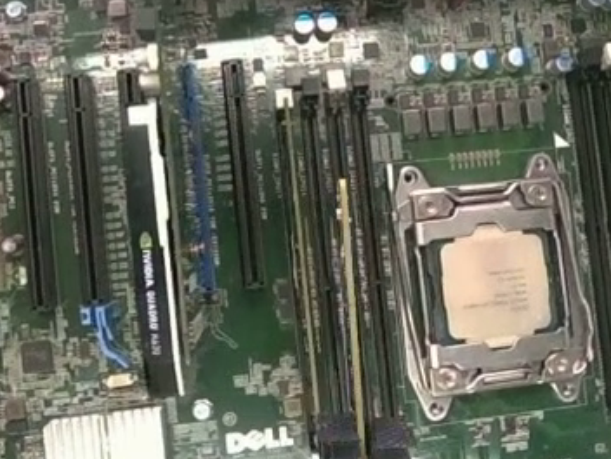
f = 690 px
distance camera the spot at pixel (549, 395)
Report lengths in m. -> 0.286 m
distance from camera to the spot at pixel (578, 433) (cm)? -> 28.7 cm
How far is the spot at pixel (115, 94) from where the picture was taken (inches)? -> 10.8 in
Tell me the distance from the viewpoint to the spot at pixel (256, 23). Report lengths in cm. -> 27.8 cm
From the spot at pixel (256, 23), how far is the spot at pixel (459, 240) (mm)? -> 121 mm
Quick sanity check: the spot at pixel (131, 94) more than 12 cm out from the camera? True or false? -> True
